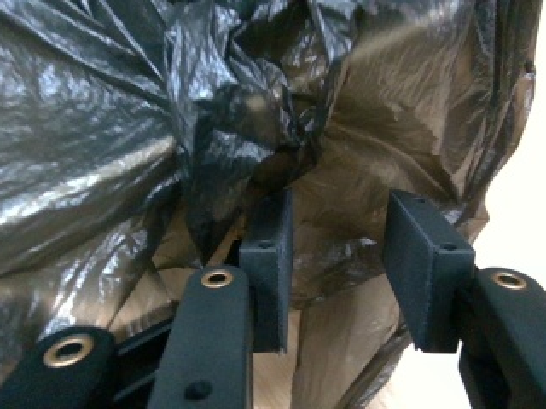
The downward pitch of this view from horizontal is 67°.
